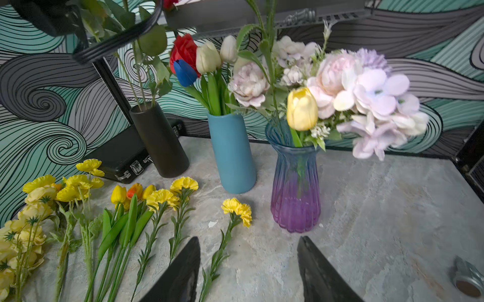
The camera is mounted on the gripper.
Input: 5.2 centimeters wide hole, the yellow tulip @ (x=301, y=114) pass or not
Answer yes or no.
Output: Yes.
Input: Which is the closer of the two, the purple vase @ (x=295, y=199) or the yellow tulip @ (x=301, y=114)? Reply in plain English.
Output: The yellow tulip is closer.
Input: How long would a straight line from the purple vase @ (x=295, y=199) to the yellow tulip @ (x=301, y=114) be, in centimeters? Reply in plain English.
Output: Estimated: 18.6 centimeters.
